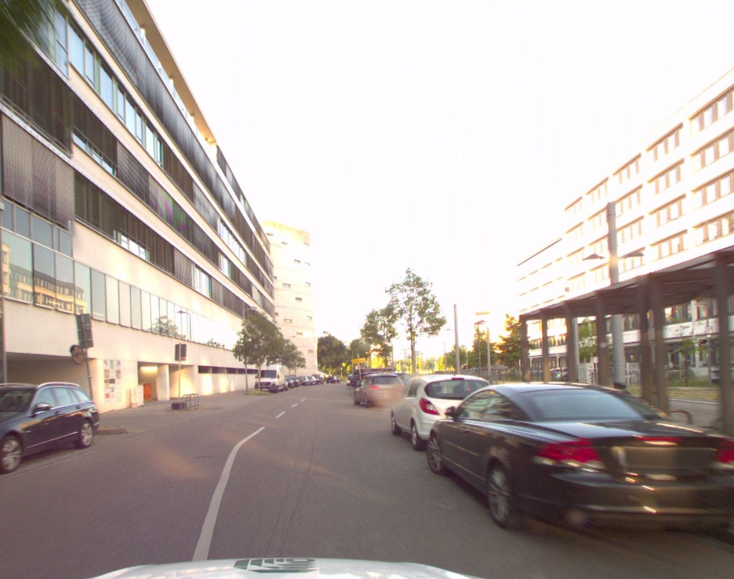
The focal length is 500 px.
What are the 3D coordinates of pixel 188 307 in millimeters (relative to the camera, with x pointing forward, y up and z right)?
(33347, -1093, -12621)

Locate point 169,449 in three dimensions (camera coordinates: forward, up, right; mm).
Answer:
(9660, -3334, -4214)

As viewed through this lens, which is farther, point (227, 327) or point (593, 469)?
point (227, 327)

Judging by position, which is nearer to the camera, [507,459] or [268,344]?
[507,459]

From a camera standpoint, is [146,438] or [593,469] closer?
[593,469]

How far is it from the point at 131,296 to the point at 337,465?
20261 millimetres

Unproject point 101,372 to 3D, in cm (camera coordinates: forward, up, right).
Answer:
(1987, -348, -1171)

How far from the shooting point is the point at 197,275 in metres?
36.3

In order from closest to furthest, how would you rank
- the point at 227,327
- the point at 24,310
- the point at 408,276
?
the point at 24,310 < the point at 408,276 < the point at 227,327

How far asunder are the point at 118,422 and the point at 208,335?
76.3 feet

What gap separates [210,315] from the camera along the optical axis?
130ft

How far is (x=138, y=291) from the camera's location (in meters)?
24.8

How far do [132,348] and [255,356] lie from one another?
15.1m

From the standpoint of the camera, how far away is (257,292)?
6426 centimetres

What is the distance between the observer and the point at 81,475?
22.6 feet

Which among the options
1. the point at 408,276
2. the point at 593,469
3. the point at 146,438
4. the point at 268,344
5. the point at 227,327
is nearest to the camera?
the point at 593,469

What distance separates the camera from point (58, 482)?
6373mm

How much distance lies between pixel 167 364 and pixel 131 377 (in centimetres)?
598

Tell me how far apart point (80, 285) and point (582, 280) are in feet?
215

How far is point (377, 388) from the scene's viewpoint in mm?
21294

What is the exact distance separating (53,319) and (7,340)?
2.82 metres

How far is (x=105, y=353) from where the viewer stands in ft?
66.9

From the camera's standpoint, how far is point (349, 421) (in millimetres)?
15804
